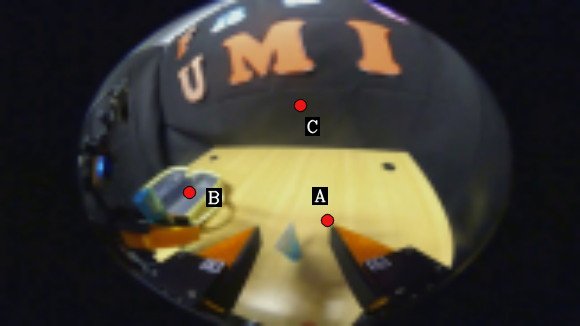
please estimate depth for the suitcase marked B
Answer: 0.448 m
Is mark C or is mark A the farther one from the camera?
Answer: Mark C
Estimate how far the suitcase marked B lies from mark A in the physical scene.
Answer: 0.491 m
